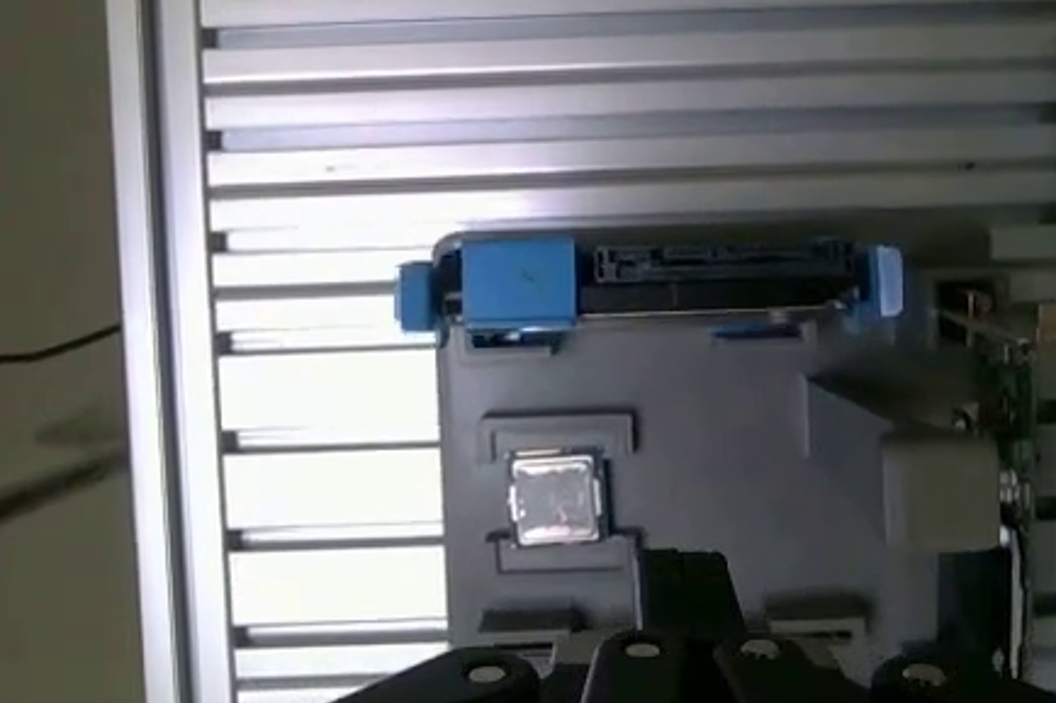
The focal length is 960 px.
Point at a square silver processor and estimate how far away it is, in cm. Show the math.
Location: (553, 485)
Opposite edges: (509, 499), (602, 499)
Size in pixels = 602 - 509 = 93 px
Real size ~ 3.5 cm
Depth = focal length * real size / size in pixels = 960 * 3.5 / 93 = 36.1 cm
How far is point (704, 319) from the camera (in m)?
0.232
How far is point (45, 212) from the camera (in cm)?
117.0
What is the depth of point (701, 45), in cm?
37.3
